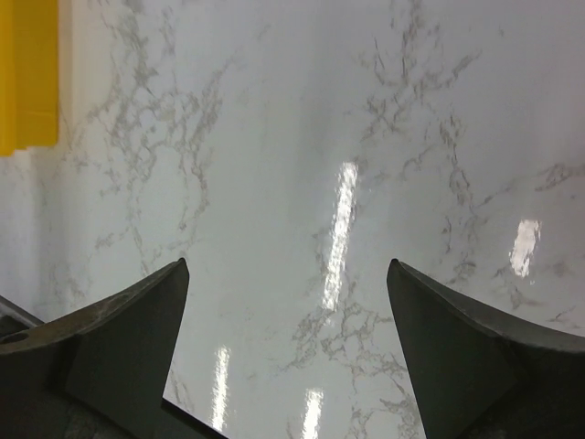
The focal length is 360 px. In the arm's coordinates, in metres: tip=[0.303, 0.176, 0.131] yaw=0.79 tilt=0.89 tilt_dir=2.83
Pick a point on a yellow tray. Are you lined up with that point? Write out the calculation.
Yellow tray: at (29, 22)
Spot straight below the gripper: (369, 234)
Offset right in the picture ≈ -0.350 m
Offset up in the picture ≈ 0.205 m
Picture right, in the arm's axes = (cos(yaw), sin(yaw)) = (cos(0.79), sin(0.79)) = (0.704, 0.710)
Picture up, in the arm's axes = (-sin(yaw), cos(yaw)) = (-0.710, 0.704)
Move = offset right × picture right + offset up × picture up = -0.350 × (0.704, 0.710) + 0.205 × (-0.710, 0.704) = (-0.392, -0.104) m
Goal = tip + move = (0.303, 0.176) + (-0.392, -0.104) = (-0.089, 0.072) m
Distance to move = √((-0.392)² + (-0.104)²) = 0.406 m
Lined up (within 0.02 m)? 0.406 ≥ 0.02, so no
